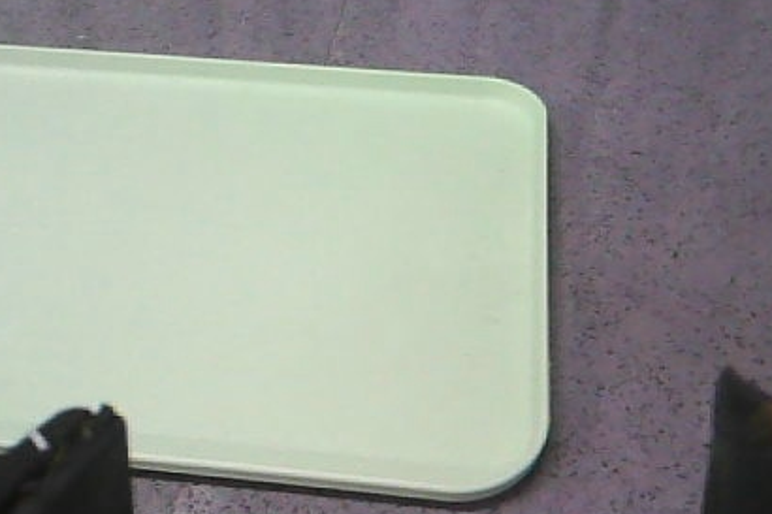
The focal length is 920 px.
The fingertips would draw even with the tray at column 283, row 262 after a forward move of 0.279 meters.
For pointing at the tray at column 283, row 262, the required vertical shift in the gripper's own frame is down.
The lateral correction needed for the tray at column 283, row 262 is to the left.
